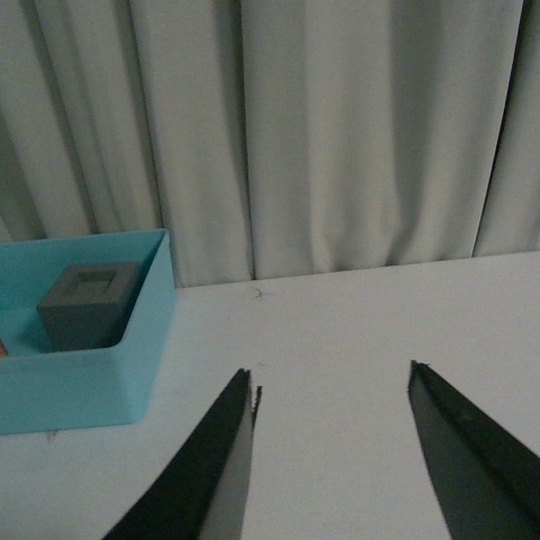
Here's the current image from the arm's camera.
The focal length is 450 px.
How far in front of the tool tip does the square-recess cube at 84,312 sit along the tool axis, ignoring sideways offset?
1. 311 millimetres
2. 67 millimetres
3. 144 millimetres
4. 671 millimetres
Answer: 1. 311 millimetres
How far in front of the tool tip does the blue box at 36,388 sit along the tool axis, ignoring sideways offset?
1. 403 millimetres
2. 214 millimetres
3. 758 millimetres
4. 1425 millimetres
Answer: 2. 214 millimetres
Find the left/right offset of the blue box at 36,388 relative to the tips of the gripper.
1. 221 millimetres to the right
2. 221 millimetres to the left
Answer: 2. 221 millimetres to the left
which way to nudge the arm for the square-recess cube at 84,312, left or right
1. left
2. right
Answer: 1. left
wrist cam: the blue box at 36,388 above or below the jaws' center line, how far
1. 215 millimetres up
2. 215 millimetres down
Answer: 2. 215 millimetres down
